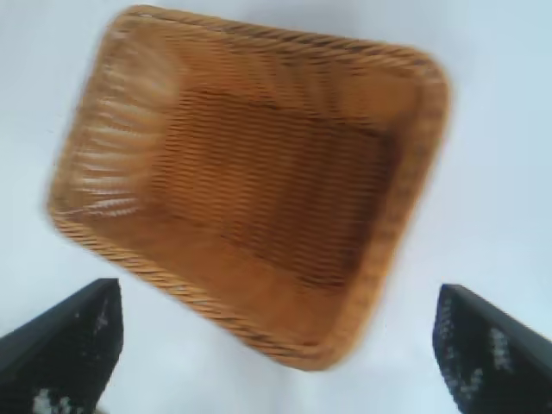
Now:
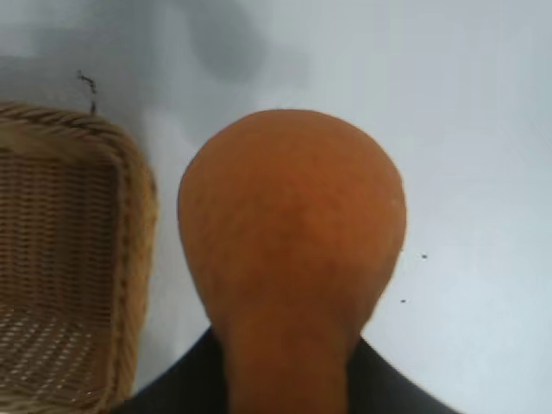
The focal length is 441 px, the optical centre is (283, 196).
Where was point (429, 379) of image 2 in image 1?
out of view
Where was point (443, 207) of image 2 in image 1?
out of view
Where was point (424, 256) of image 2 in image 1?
out of view
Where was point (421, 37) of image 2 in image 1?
out of view
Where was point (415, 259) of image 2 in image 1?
out of view
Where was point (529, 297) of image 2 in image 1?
out of view
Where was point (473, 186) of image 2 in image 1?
out of view
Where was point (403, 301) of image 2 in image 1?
out of view
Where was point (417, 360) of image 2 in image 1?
out of view
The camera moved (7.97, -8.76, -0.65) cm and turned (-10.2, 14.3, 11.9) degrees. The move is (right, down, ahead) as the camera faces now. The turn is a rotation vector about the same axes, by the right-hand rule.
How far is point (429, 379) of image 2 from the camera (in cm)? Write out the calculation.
In image 1: out of view, so can't triangulate
Depth by eye ≈ 31.8 cm
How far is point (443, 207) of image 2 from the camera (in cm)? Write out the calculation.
In image 1: out of view, so can't triangulate
Depth by eye ≈ 29.9 cm
